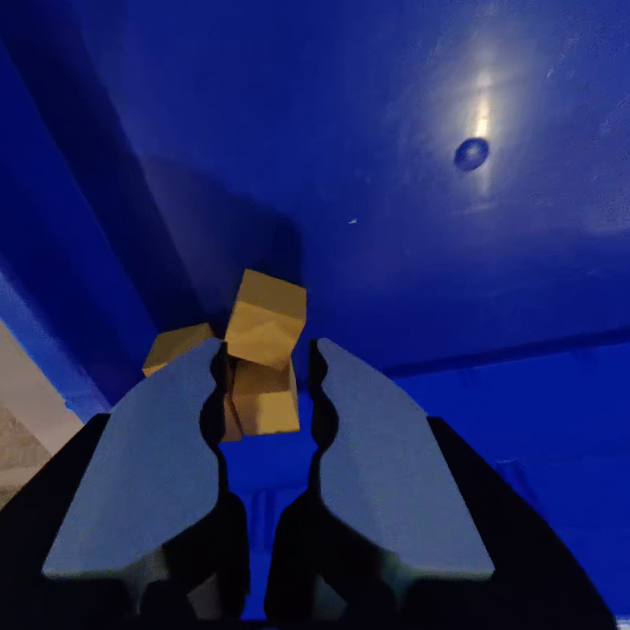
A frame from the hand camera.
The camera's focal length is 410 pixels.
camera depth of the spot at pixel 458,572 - 61 mm
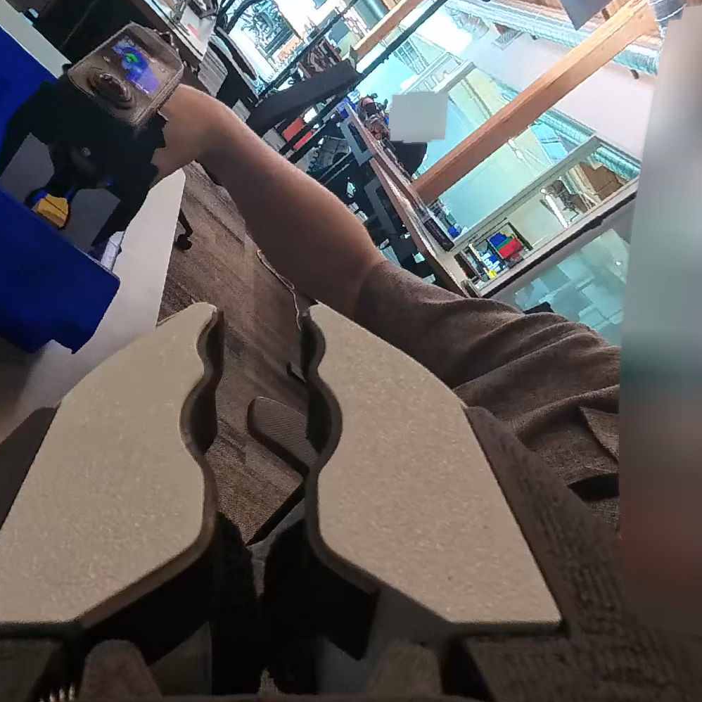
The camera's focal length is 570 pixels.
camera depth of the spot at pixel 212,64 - 2247 mm
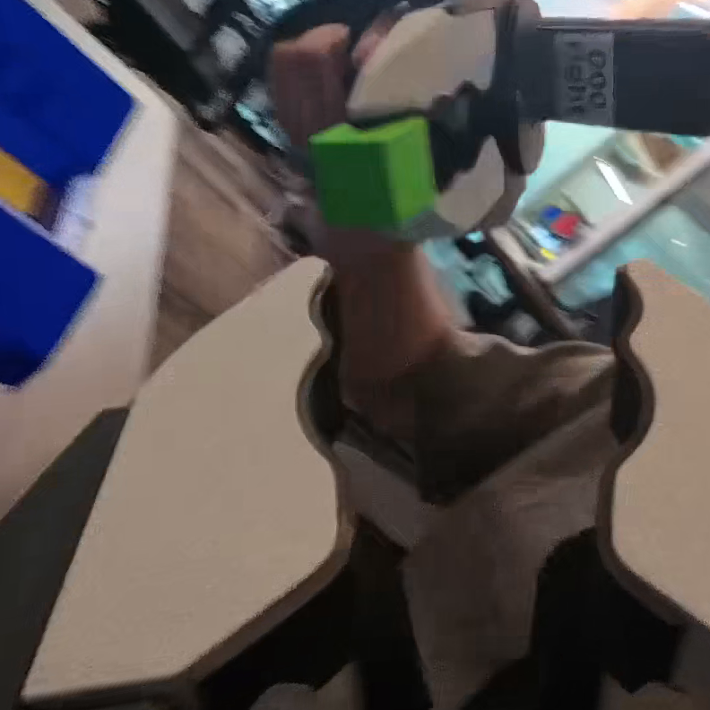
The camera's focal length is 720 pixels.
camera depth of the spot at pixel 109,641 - 71 mm
